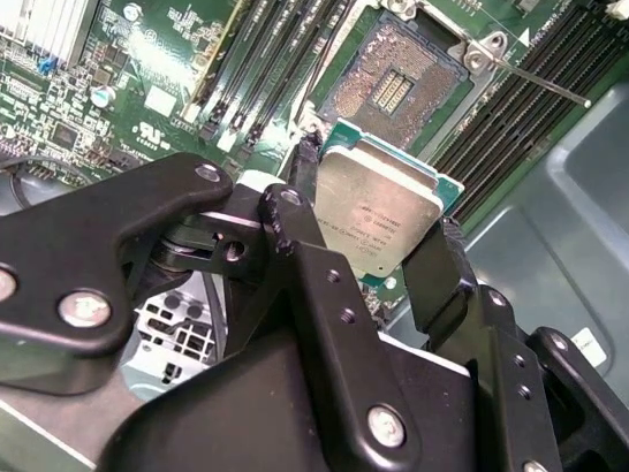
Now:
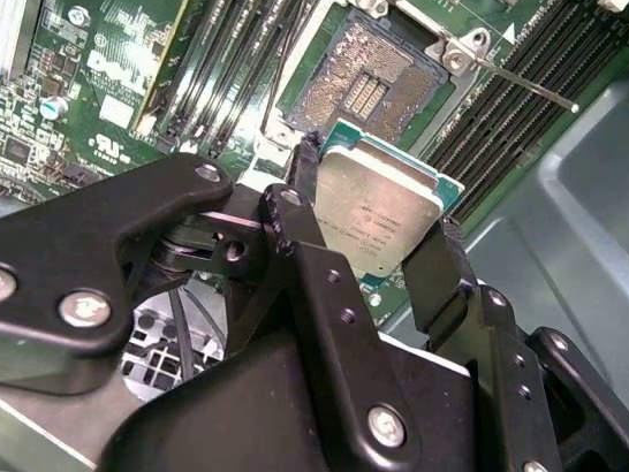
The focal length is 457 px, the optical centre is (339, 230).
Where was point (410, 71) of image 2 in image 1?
[433, 70]
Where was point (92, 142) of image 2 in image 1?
[136, 129]
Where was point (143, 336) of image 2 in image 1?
[169, 316]
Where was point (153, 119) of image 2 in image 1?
[198, 108]
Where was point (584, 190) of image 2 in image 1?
[589, 181]
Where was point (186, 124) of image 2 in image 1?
[225, 114]
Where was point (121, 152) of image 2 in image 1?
[162, 139]
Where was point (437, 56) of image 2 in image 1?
[458, 57]
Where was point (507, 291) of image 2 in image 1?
[518, 272]
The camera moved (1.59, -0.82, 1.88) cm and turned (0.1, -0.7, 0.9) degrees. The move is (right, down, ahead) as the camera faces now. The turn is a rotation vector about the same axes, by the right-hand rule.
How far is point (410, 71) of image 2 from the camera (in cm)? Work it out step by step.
Same point in image 1: (433, 70)
Lens distortion: small
Without the rotation = (433, 70) rotated by (-0.1, 0.7, -0.9) degrees = (436, 69)
Parallax in x = 436 - 410 = 26 px
Pixels from centre = 436 - 339 = 97 px
Depth = (focal length · move right - pixels from centre · move ahead) / parallax = (457 · 1.59 - 97 · 1.88) / 26 = (726.63 - 182.36) / 26 = 544.27 / 26 = 20.9 cm
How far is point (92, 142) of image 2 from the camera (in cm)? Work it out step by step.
Same point in image 1: (136, 129)
Lens distortion: small
Without the rotation = (136, 129) rotated by (-0.1, 0.7, -0.9) degrees = (141, 134)
Parallax in x = 141 - 92 = 49 px
Pixels from centre = 141 - 339 = -198 px
Depth = (focal length · move right - pixels from centre · move ahead) / parallax = (457 · 1.59 - (-198) · 1.88) / 49 = (726.63 - (-372.24)) / 49 = 1098.87 / 49 = 22.4 cm
